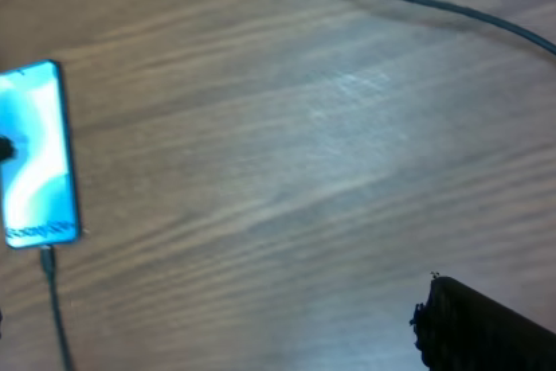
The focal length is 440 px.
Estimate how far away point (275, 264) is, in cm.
31.9
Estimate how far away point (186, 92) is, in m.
0.348
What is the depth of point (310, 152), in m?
0.316
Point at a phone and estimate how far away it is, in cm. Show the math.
Pixel: (27, 88)
Endpoints: (25, 66), (44, 244)
Size in pixels = sqrt((44 - 25)^2 + (244 - 66)^2) = 179 px
Actual size ≈ 15.7 cm
Distance = focal length * actual size / size in pixels = 440 * 15.7 / 179 = 38.6 cm
